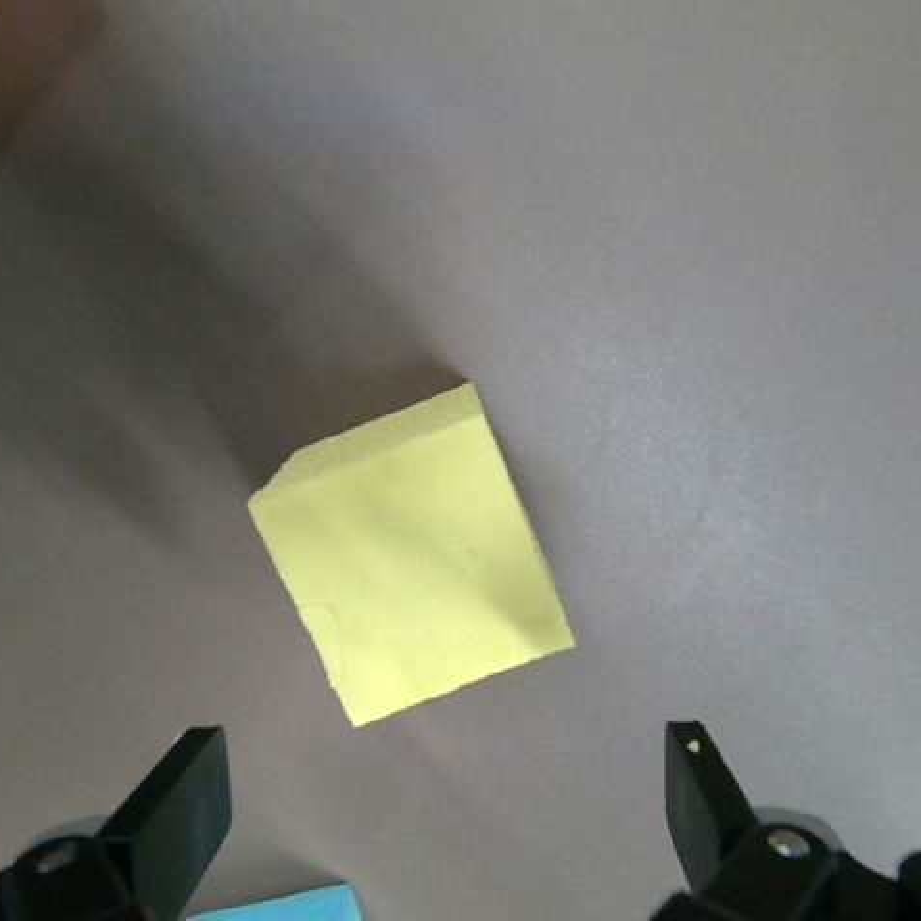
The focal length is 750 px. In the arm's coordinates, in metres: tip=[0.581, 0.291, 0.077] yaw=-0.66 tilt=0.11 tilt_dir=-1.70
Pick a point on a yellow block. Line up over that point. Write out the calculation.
Yellow block: at (392, 526)
Going straight down, the gripper lands at: (448, 681)
Gap right in the picture ≈ -0.013 m
Gap up in the picture ≈ 0.041 m
Picture right, in the arm's axes = (cos(yaw), sin(yaw)) = (cos(-0.66), sin(-0.66)) = (0.790, -0.613)
Picture up, in the arm's axes = (-sin(yaw), cos(yaw)) = (0.613, 0.790)
Move = gap right × picture right + gap up × picture up = -0.013 × (0.790, -0.613) + 0.041 × (0.613, 0.790) = (0.015, 0.040) m
Target = tip + move = (0.581, 0.291) + (0.015, 0.040) = (0.596, 0.331) m
Length of the move = √(0.015² + 0.040²) = 0.043 m
Lined up to begin with (within 0.02 m)? 0.043 ≥ 0.02, so no
